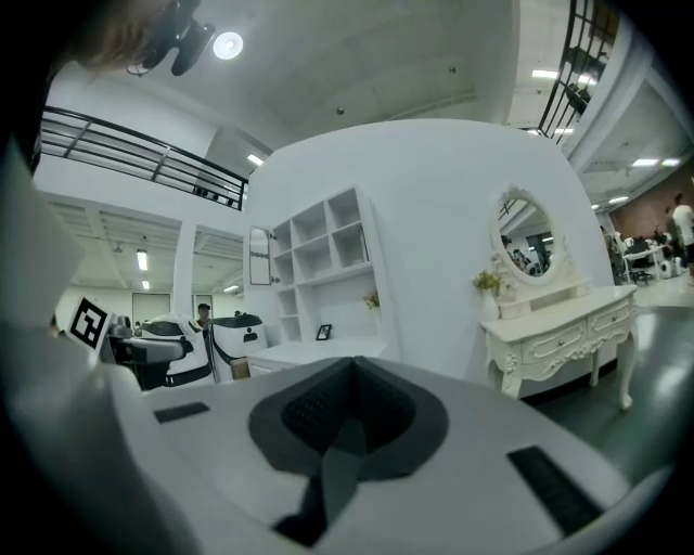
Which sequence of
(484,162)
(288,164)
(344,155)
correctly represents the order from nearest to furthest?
(484,162) < (344,155) < (288,164)

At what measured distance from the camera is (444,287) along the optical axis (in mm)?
1047

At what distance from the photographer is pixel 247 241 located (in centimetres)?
132.7

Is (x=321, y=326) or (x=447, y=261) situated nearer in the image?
(x=447, y=261)

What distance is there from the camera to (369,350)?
2.888 ft

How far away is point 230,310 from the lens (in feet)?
18.298

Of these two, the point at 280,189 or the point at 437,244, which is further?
the point at 280,189

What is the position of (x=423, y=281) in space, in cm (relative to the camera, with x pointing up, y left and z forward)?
(-4.0, -51.8, 111.6)

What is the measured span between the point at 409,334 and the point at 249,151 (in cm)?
589.9

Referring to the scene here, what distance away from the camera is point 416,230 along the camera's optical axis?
116.6cm

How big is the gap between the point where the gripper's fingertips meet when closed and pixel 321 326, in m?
1.470

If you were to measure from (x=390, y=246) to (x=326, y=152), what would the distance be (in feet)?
4.856

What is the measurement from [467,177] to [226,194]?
3.680 meters

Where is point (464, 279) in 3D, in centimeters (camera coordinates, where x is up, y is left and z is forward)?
(-2.3, -77.3, 98.6)

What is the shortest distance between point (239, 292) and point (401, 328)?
6370mm

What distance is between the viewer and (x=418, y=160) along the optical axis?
1.190 m

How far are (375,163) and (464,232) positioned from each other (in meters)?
1.027

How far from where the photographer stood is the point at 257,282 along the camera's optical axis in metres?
1.327

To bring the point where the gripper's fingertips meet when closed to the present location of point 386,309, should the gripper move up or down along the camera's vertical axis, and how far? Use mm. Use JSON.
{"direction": "down", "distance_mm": 172}

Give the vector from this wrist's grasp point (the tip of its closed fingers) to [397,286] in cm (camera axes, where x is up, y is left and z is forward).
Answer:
(-2.9, -35.5, 109.4)

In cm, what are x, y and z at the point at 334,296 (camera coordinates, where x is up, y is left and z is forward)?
(-18.6, 14.7, 145.7)

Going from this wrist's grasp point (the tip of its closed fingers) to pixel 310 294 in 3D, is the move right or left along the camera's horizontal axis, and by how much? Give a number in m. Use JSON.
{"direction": "left", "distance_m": 0.367}

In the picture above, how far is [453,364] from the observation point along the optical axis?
95.2cm

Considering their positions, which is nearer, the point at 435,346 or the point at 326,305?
the point at 435,346

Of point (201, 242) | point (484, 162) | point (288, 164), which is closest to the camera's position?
point (484, 162)

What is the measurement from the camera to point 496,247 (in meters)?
0.881

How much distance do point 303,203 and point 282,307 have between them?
1184 mm
